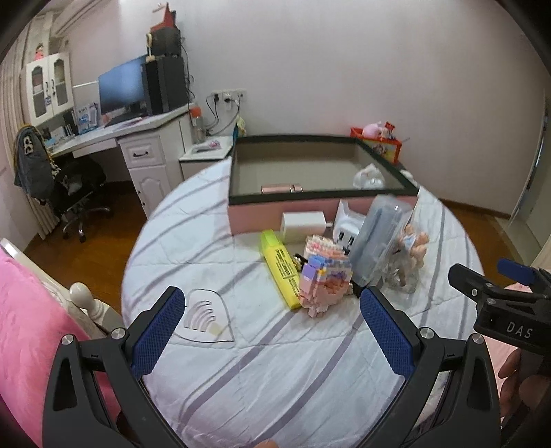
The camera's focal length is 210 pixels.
true width of the yellow highlighter (millimeters)	25
which farther the box at (316, 168) vs the yellow highlighter	box
